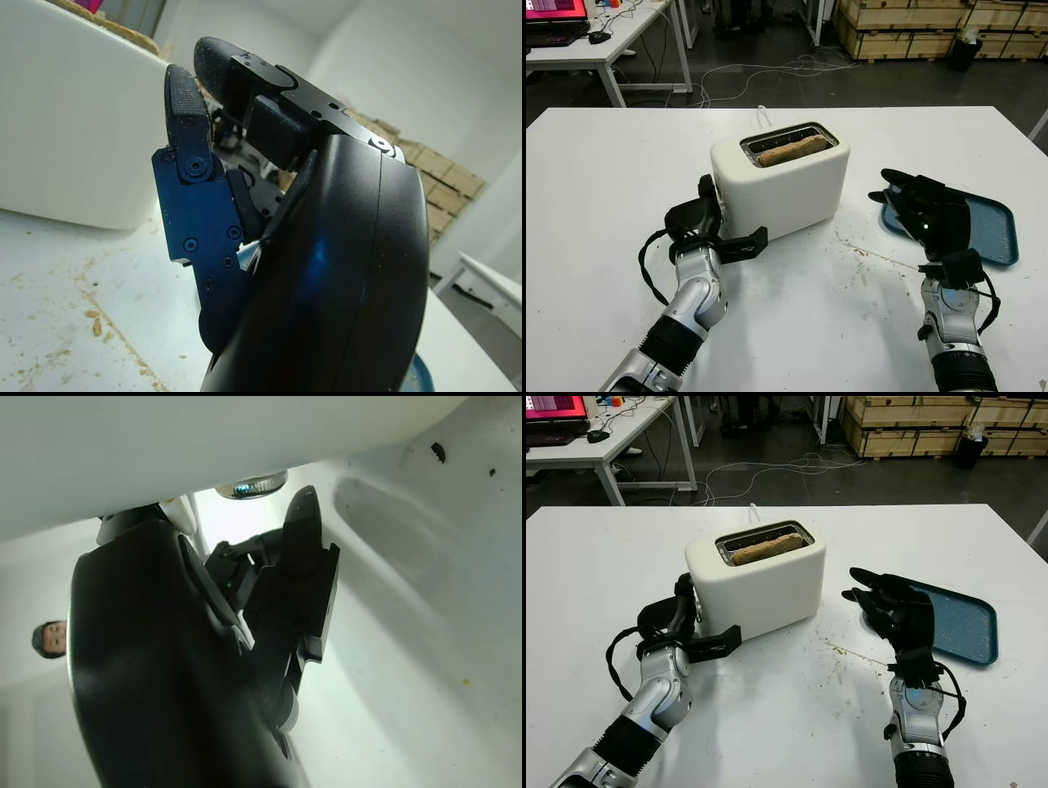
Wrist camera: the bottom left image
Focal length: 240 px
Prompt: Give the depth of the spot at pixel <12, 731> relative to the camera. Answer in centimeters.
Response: 237.9

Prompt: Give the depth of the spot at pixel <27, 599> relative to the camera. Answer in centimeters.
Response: 235.2

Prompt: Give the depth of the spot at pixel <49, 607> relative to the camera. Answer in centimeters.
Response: 231.0

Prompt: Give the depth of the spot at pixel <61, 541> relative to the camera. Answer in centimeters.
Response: 265.5

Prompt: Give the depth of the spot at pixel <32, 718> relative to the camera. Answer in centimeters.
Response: 233.3

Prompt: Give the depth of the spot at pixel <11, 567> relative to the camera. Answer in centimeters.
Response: 252.4

